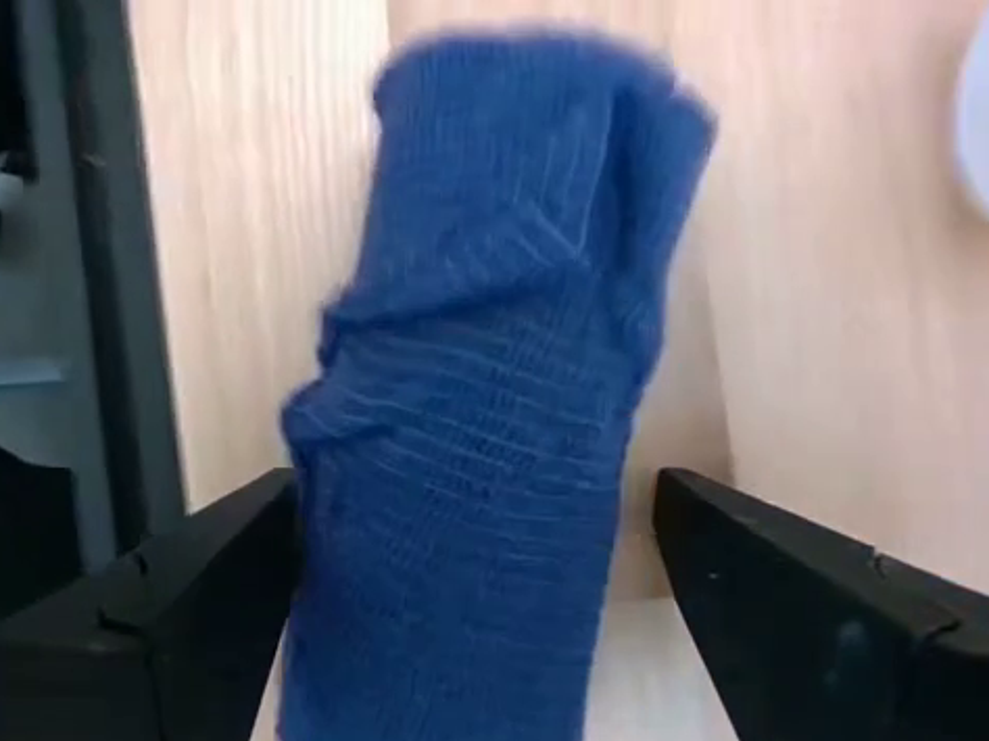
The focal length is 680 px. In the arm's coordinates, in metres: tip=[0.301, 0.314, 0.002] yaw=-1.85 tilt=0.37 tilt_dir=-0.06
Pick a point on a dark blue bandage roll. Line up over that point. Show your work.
Dark blue bandage roll: at (491, 395)
Going straight down, the gripper lands at: (475, 495)
Error right in the picture ≈ 0.001 m
Error up in the picture ≈ 0.017 m
Picture right, in the arm's axes = (cos(yaw), sin(yaw)) = (cos(-1.85), sin(-1.85)) = (-0.276, -0.961)
Picture up, in the arm's axes = (-sin(yaw), cos(yaw)) = (0.961, -0.276)
Move = error right · picture right + error up · picture up = 0.001 · (-0.276, -0.961) + 0.017 · (0.961, -0.276) = (0.016, -0.006) m
New position = tip + move = (0.301, 0.314) + (0.016, -0.006) = (0.317, 0.308) m
Length of the move = √(0.016² + (-0.006)²) = 0.017 m
Already lined up (within 0.02 m)? 0.017 < 0.02, so yes
